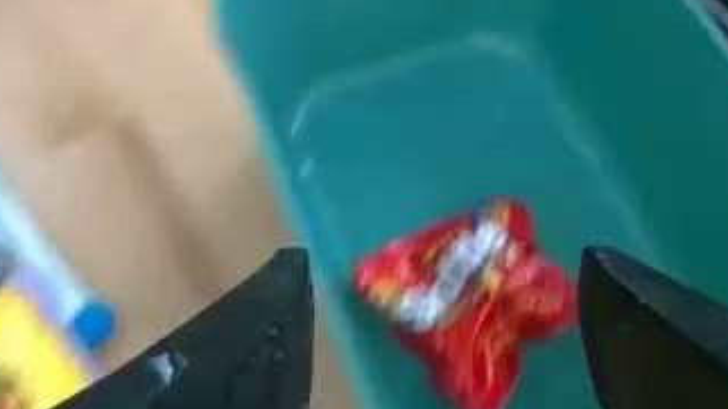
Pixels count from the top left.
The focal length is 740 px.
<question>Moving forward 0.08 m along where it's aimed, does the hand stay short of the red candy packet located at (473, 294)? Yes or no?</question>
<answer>Yes.</answer>
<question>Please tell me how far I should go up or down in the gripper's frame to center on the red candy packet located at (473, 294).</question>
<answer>In the wrist camera image, the vertical offset of the red candy packet located at (473, 294) from the gripper's pointing line is 0.074 m down.</answer>
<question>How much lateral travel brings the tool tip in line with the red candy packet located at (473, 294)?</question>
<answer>The arm's lateral step to align the jaws with the red candy packet located at (473, 294) is 0.015 m to the right.</answer>
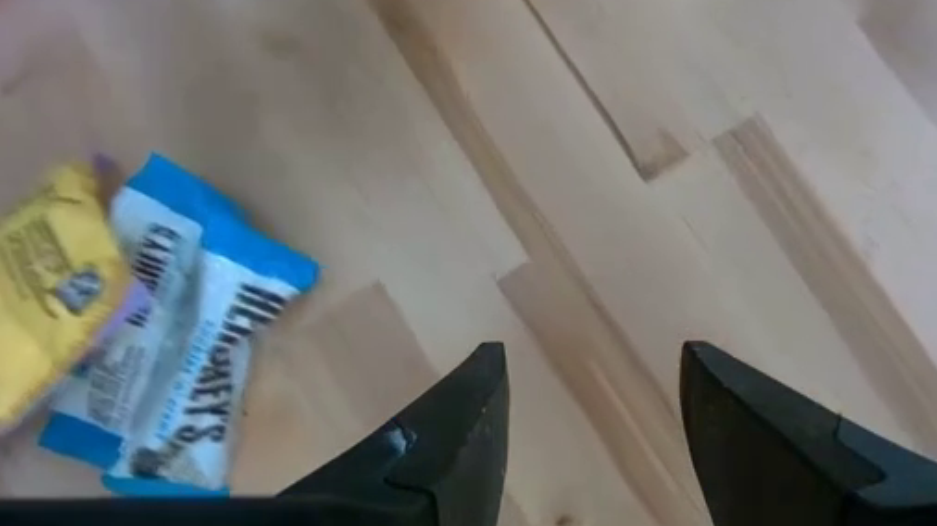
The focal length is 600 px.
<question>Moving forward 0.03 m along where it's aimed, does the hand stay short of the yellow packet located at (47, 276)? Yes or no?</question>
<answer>Yes.</answer>
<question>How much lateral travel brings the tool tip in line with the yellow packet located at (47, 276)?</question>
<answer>The arm's lateral step to align the jaws with the yellow packet located at (47, 276) is 0.147 m to the left.</answer>
